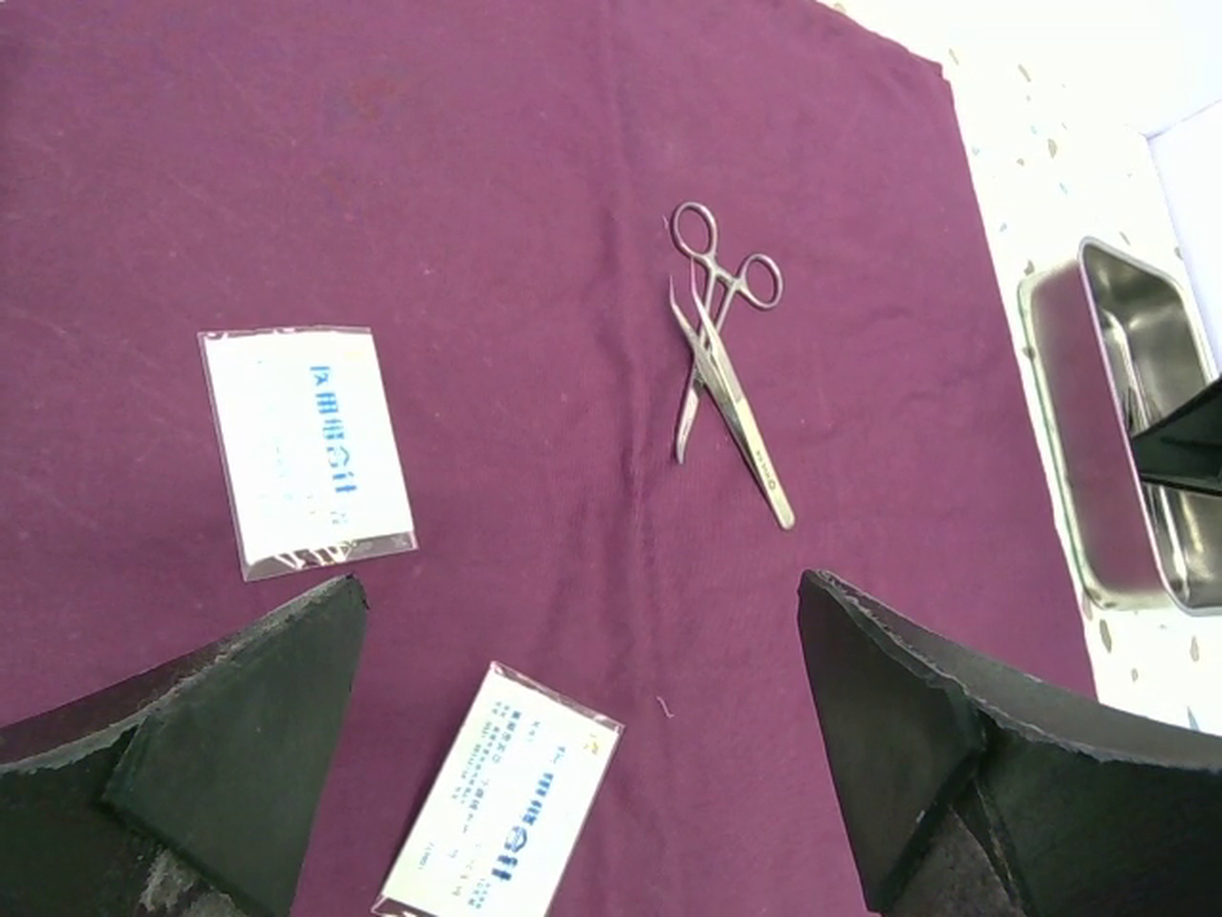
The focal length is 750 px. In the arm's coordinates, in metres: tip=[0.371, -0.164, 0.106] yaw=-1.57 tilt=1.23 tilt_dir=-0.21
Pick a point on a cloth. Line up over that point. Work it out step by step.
Cloth: at (455, 176)
Going straight down, the gripper lands at: (435, 632)
Gap right in the image ≈ -0.008 m, after correcting for the viewing angle (in raw pixels, the point is right of the landing spot)
Gap up in the image ≈ 0.161 m
Image right, in the arm's axes = (cos(yaw), sin(yaw)) = (cos(-1.57), sin(-1.57)) = (0.001, -1.000)
Image up, in the arm's axes = (-sin(yaw), cos(yaw)) = (1.000, 0.001)
Move = gap right × image right + gap up × image up = -0.008 × (0.001, -1.000) + 0.161 × (1.000, 0.001) = (0.161, 0.008) m
Target = tip + move = (0.371, -0.164) + (0.161, 0.008) = (0.532, -0.156) m
Length of the move = √(0.161² + 0.008²) = 0.161 m
Lined up to begin with (within 0.02 m)? 0.161 ≥ 0.02, so no
